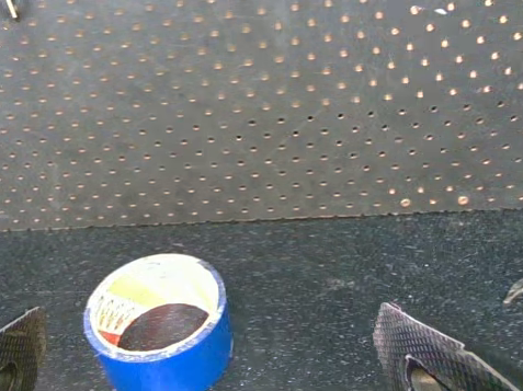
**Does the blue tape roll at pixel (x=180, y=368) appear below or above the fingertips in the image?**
below

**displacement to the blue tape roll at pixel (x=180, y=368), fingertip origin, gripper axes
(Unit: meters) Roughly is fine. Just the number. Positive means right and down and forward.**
-0.02, 0.11, 0.06

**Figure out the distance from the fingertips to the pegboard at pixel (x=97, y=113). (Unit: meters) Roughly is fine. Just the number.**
0.28

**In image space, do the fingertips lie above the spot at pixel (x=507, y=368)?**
yes

